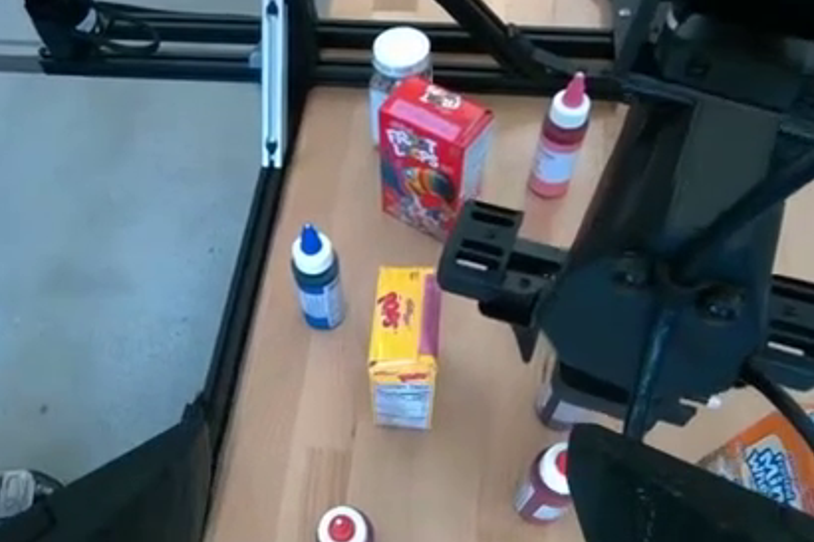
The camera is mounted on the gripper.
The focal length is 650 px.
(1) Pushing the orange carton near (x=763, y=461) from its right side in the image, would it travel toward the edge or the middle of the photo?
(A) the edge
(B) the middle
Solution: (B) the middle
(2) Would panning the wrist camera slightly right bring the orange carton near (x=763, y=461) nearer the image centre?
(A) no
(B) yes
Solution: (B) yes
